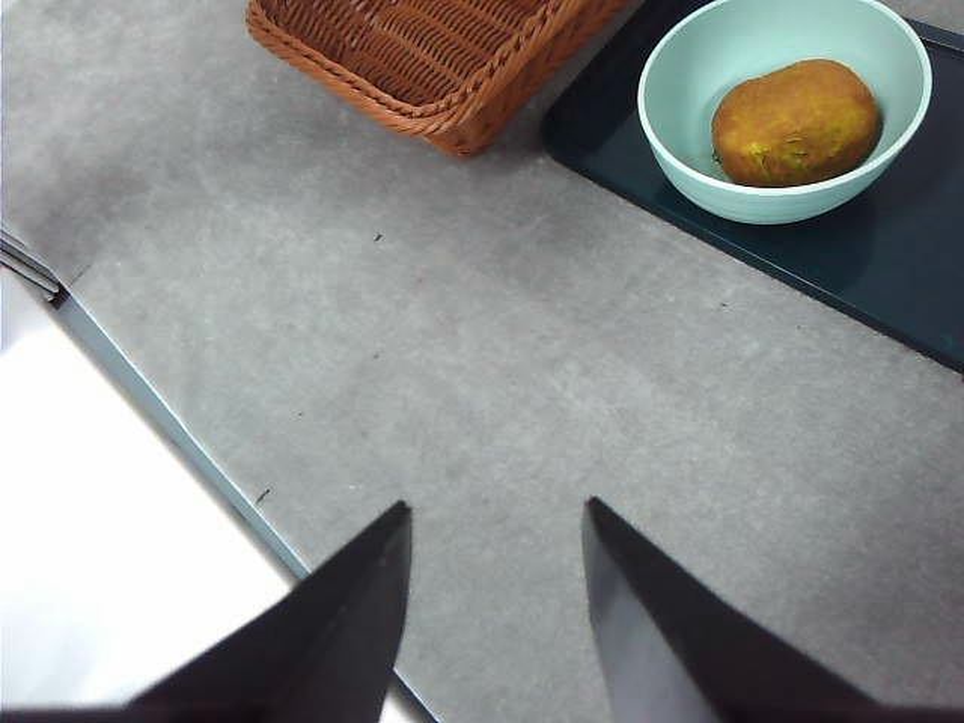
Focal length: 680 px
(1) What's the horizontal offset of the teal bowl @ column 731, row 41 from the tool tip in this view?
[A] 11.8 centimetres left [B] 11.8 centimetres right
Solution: B
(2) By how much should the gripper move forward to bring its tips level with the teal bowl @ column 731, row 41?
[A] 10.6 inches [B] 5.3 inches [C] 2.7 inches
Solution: A
